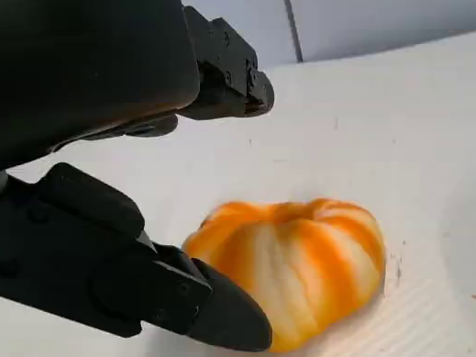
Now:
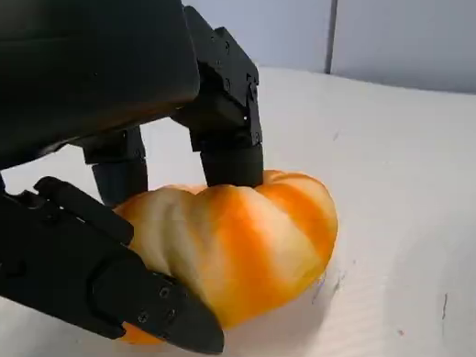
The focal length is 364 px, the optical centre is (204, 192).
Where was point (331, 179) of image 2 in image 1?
[349, 168]
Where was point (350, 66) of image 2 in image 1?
[321, 47]
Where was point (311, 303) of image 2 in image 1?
[382, 296]
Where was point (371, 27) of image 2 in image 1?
[329, 8]
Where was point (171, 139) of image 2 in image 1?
[185, 177]
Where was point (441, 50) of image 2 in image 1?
[401, 8]
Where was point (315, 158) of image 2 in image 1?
[326, 152]
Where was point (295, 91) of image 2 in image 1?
[279, 90]
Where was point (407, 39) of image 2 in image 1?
[366, 8]
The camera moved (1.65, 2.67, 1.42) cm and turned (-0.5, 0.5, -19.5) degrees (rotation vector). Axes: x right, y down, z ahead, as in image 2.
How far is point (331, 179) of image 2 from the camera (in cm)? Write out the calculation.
Same point in image 1: (349, 168)
Lens distortion: small
Without the rotation = (349, 168) rotated by (0.5, -0.5, 19.5) degrees = (346, 214)
Disparity in y = 214 − 179 = 35 px
Pixels from centre = 214 − 192 = 22 px
Depth = (focal length × move down − pixels from centre × move ahead) ÷ disparity = (364 × 2.67 − 22 × 1.42) ÷ 35 = (971.88 − 31.24) ÷ 35 = 940.64 ÷ 35 = 26.9 cm
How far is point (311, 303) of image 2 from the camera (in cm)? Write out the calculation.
Same point in image 1: (382, 296)
Lens distortion: small
Without the rotation = (382, 296) rotated by (0.5, -0.5, 19.5) degrees = (334, 345)
Disparity in y = 345 − 303 = 42 px
Pixels from centre = 345 − 192 = 153 px
Depth = (focal length × move down − pixels from centre × move ahead) ÷ disparity = (364 × 2.67 − 153 × 1.42) ÷ 42 = (971.88 − 217.26) ÷ 42 = 754.62 ÷ 42 = 18.0 cm
